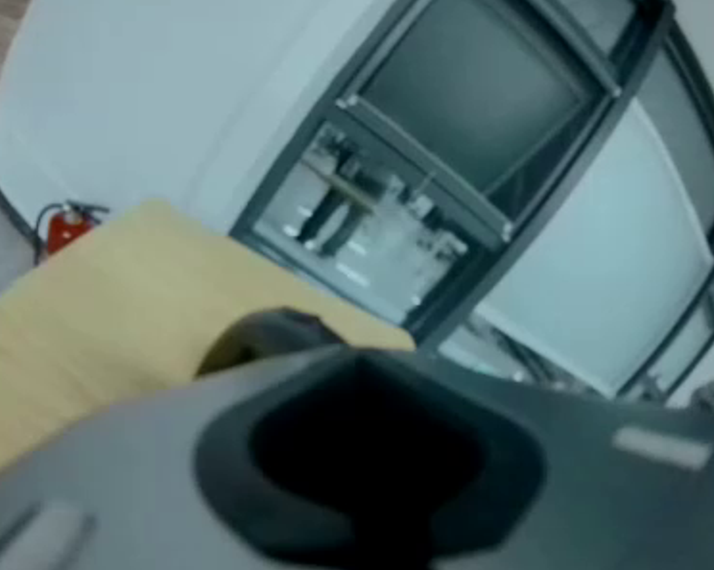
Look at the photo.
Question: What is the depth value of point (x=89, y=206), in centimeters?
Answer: It's 62.4 centimeters away.

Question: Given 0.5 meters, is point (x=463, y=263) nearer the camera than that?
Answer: nope

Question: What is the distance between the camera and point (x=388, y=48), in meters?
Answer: Roughly 0.728 meters from the viewpoint.

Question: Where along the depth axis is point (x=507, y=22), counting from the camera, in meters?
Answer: It's roughly 0.762 meters from the lens.

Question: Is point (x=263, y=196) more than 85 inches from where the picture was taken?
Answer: nope

